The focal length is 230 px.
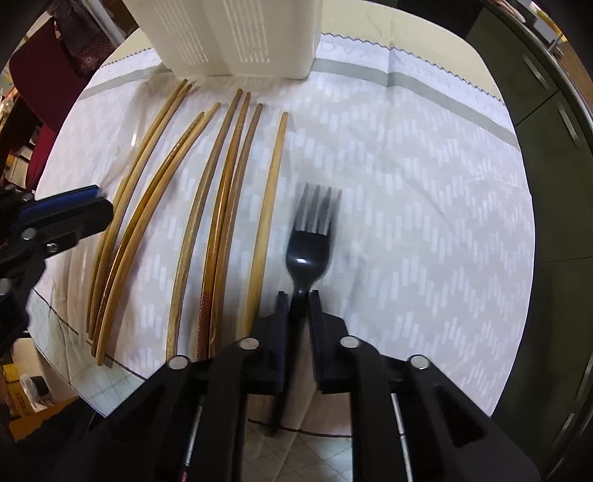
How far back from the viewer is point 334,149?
13.9 centimetres

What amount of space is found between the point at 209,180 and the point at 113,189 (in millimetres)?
97

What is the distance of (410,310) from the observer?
4.93 inches

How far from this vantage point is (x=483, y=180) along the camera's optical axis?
134mm

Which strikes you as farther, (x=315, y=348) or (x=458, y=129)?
(x=458, y=129)

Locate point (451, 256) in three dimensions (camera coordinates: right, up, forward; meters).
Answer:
(0.107, -0.008, 0.128)

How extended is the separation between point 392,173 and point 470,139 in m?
0.100

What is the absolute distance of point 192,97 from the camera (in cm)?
15.1

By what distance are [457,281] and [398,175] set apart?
0.083m

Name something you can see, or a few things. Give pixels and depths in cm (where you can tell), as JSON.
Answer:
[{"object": "black plastic fork", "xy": [312, 237], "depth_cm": 12.4}, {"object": "worktop", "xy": [478, 85]}, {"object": "white patterned cloth", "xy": [426, 207], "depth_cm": 13.3}]

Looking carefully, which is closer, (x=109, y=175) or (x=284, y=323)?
(x=284, y=323)

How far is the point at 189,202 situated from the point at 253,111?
81mm

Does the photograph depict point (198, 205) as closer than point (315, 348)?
No

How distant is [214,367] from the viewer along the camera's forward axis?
6.5cm

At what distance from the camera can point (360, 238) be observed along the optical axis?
5.18 inches

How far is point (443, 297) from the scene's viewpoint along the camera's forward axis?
4.94 inches

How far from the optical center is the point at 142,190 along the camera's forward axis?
14.2 cm

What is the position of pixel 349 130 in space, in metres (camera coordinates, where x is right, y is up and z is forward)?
(0.038, 0.079, 0.141)
